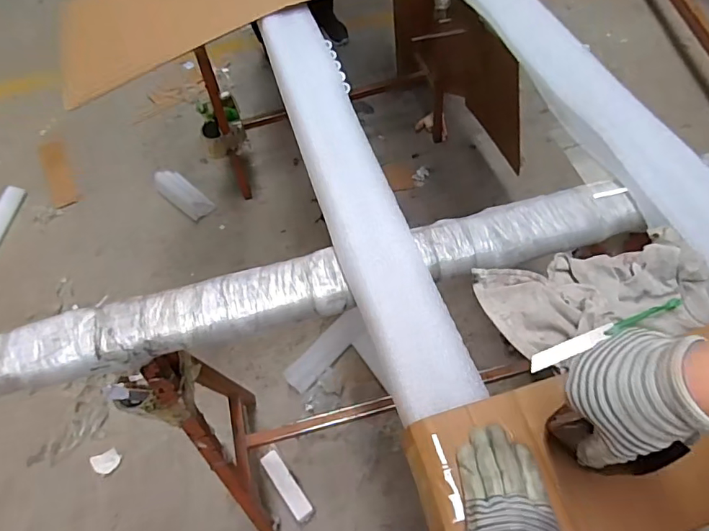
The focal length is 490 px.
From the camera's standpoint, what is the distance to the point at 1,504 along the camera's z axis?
1369 mm

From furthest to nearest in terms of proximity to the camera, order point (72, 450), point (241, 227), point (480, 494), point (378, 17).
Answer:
point (378, 17) → point (241, 227) → point (72, 450) → point (480, 494)

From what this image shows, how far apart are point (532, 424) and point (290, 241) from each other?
1.37 meters

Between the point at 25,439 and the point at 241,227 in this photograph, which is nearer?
the point at 25,439

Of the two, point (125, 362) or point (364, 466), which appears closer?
point (125, 362)

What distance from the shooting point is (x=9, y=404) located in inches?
57.97

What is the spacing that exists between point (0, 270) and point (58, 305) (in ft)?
0.97

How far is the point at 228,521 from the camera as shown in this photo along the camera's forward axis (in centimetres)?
128.8

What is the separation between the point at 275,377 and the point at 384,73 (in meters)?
1.58

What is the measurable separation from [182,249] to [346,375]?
2.598ft

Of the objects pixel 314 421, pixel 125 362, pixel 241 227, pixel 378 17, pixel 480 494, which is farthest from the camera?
pixel 378 17

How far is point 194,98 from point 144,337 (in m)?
1.90

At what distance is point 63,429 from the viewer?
57.52 inches

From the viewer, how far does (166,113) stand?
7.076 ft

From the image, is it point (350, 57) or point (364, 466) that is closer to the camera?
point (364, 466)

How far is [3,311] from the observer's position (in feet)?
5.51

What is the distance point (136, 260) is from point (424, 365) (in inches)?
60.46

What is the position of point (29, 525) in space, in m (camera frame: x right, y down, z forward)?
(-0.867, 0.697, 1.337)

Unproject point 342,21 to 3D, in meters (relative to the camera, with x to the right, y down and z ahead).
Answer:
(-0.054, -1.172, 2.358)

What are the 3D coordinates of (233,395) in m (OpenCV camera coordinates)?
(-0.303, 0.326, 1.243)

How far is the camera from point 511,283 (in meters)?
0.62

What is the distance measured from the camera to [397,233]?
0.66 metres

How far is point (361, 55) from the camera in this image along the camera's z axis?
2423 mm
